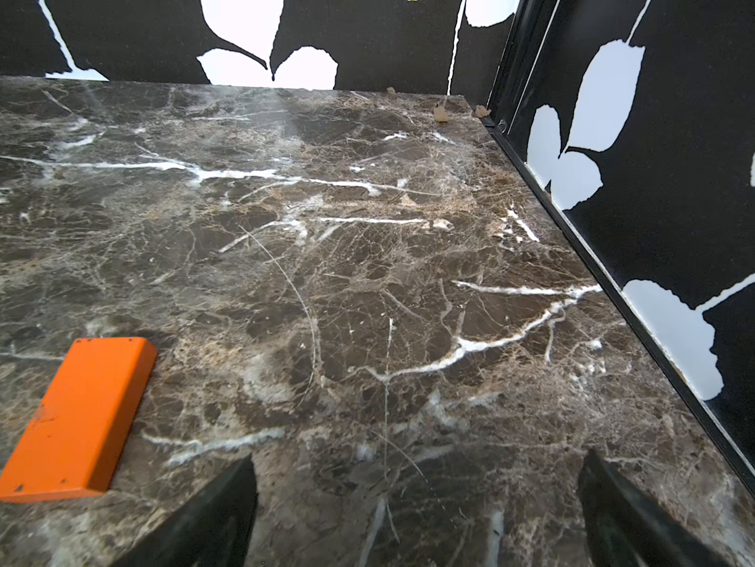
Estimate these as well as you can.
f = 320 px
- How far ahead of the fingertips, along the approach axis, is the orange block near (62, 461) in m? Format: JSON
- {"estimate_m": 0.016}
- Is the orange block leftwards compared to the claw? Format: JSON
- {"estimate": true}
